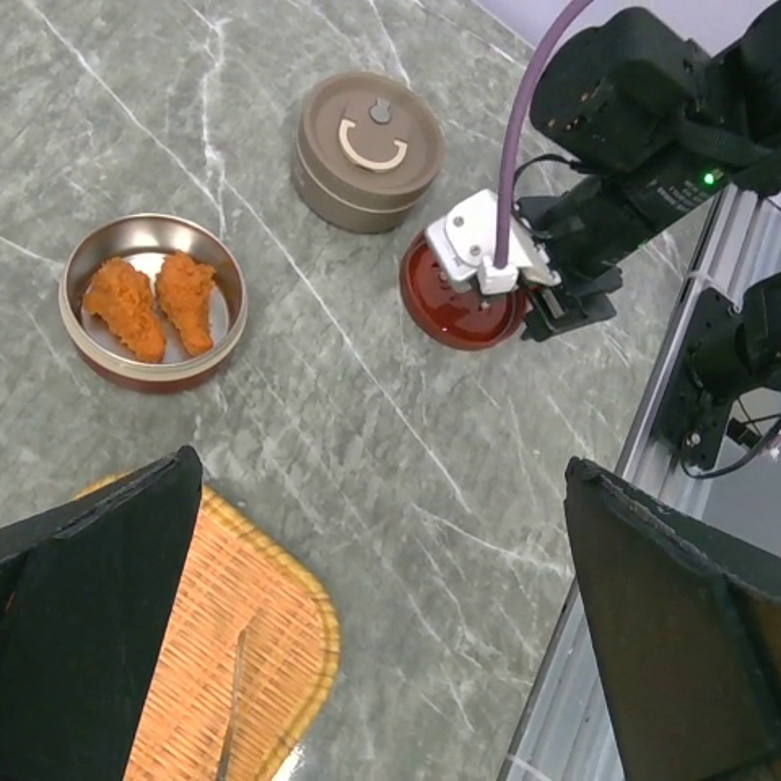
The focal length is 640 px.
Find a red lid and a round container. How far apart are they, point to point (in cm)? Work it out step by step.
Red lid: pixel (464, 321), depth ≈ 53.9 cm
Round container: pixel (370, 145), depth ≈ 49.6 cm
Gap across the image ≈ 15.3 cm
Depth gap = 53.9 - 49.6 = 4.3 cm
Total distance = √(gap across the image² + depth gap²) = √(15.3² + 4.3²) = 15.9 cm
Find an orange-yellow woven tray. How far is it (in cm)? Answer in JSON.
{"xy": [239, 578], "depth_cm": 40.8}
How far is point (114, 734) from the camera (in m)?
0.108
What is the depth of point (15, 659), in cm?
8.1
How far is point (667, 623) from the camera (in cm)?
9.1
